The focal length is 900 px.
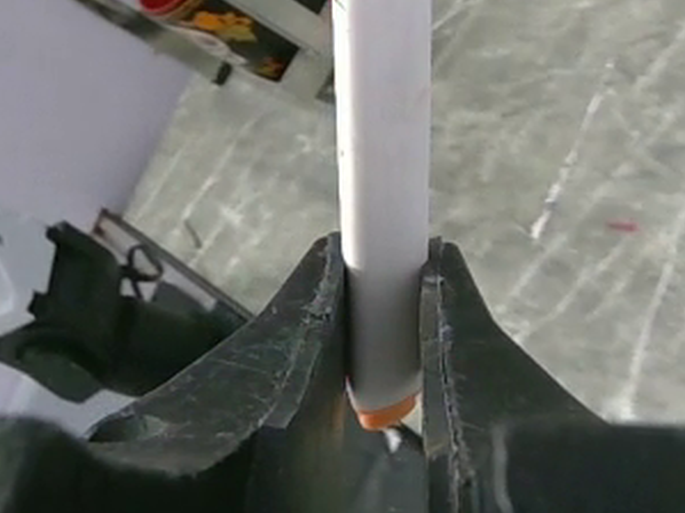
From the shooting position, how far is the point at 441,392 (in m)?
0.087

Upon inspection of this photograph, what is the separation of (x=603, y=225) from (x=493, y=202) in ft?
0.253

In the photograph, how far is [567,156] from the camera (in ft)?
1.447

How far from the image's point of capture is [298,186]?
2.072 feet

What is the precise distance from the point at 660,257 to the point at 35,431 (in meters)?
0.370

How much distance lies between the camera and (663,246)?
1.244ft

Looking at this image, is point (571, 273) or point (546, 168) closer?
point (571, 273)

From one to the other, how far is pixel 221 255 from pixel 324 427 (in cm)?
58.6

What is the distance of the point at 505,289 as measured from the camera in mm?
446

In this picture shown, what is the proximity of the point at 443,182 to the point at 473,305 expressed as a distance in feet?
1.315

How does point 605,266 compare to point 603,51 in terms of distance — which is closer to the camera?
point 605,266

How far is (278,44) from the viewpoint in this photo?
59.8 cm

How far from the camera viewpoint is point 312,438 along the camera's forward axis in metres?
0.097

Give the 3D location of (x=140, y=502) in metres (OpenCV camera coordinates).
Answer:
(-0.010, 0.012, 0.047)

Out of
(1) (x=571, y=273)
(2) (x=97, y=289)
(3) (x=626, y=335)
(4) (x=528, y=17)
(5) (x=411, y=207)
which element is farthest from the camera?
(2) (x=97, y=289)

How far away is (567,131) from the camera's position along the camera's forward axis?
446 mm

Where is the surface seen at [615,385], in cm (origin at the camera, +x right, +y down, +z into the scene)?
(11.4, 5.4, 37.7)

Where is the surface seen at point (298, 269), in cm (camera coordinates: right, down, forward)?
(-0.6, 0.2, 13.2)

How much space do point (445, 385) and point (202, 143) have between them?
0.716 meters

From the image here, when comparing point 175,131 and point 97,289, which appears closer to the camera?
point 97,289

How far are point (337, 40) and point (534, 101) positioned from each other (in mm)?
381

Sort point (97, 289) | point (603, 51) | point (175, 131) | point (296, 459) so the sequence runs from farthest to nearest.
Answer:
1. point (175, 131)
2. point (97, 289)
3. point (603, 51)
4. point (296, 459)

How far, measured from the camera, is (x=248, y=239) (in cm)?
66.2
